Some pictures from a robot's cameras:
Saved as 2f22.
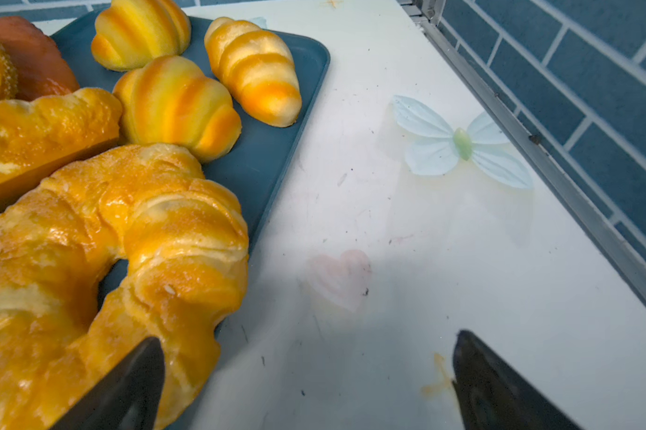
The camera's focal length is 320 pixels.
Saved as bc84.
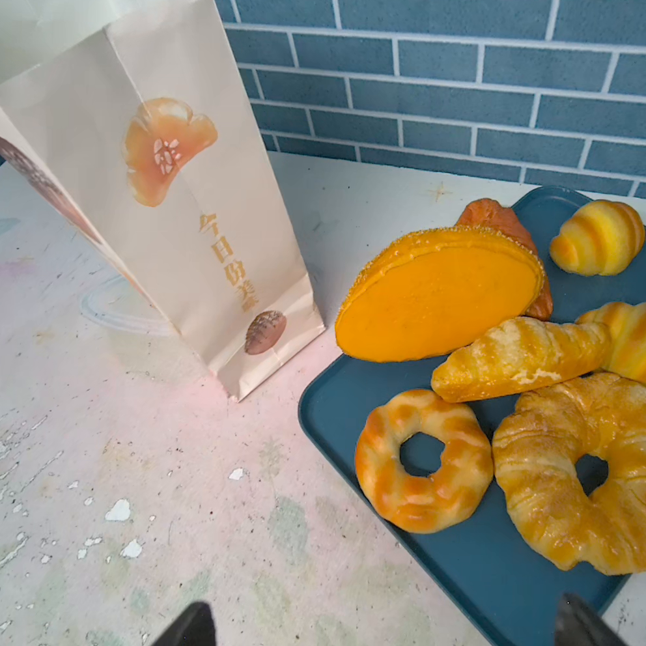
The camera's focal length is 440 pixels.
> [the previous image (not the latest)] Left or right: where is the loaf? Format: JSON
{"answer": "left"}
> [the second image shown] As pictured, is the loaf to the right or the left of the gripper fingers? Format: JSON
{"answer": "right"}
